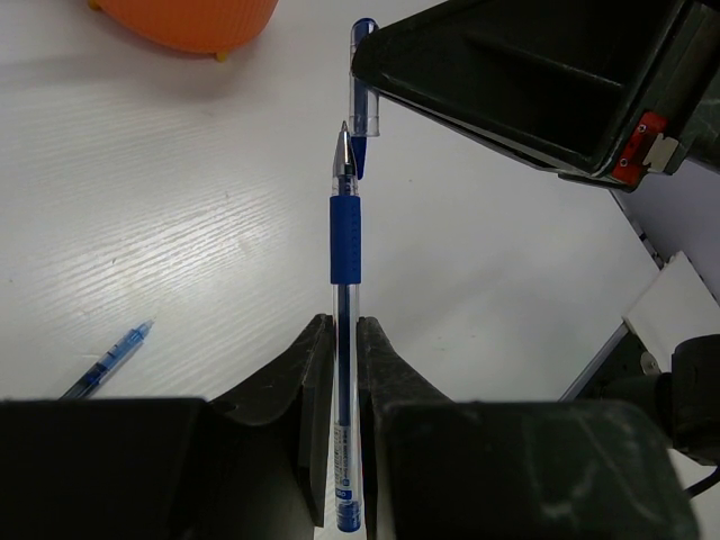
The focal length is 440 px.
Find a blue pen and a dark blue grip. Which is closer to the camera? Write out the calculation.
Blue pen: pixel (131, 342), depth ~ 24.7 cm
Dark blue grip: pixel (343, 205), depth ~ 14.1 cm
Depths: 14.1 < 24.7
Closer to the camera: dark blue grip
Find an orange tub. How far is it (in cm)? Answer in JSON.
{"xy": [214, 27], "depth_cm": 30.3}
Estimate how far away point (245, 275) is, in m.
0.30
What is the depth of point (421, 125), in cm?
42.9
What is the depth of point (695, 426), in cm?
31.1
